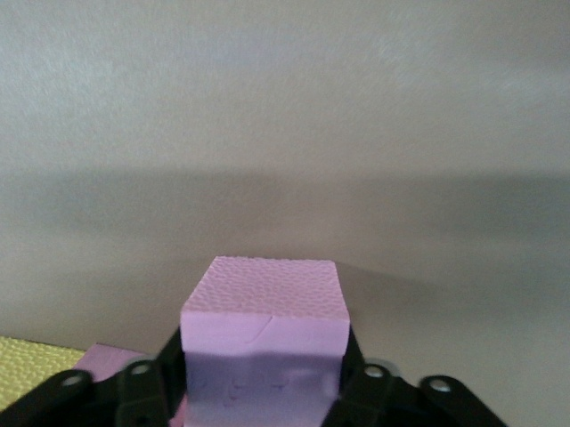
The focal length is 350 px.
[INFO] d(the purple block @ 265,337, pixel 11,167): 5.8 inches
[INFO] the pink block @ 107,361 / pixel 414,258 distance: 6.4 inches
[INFO] depth reading for pixel 11,167: 6.5 inches
[INFO] the purple block @ 265,337 vs the pink block @ 107,361 farther: The pink block
[INFO] pixel 461,183 range from camera: 6.3 inches
[INFO] pixel 414,258 camera range: 6.6 inches
[INFO] depth reading for pixel 254,82: 6.0 inches
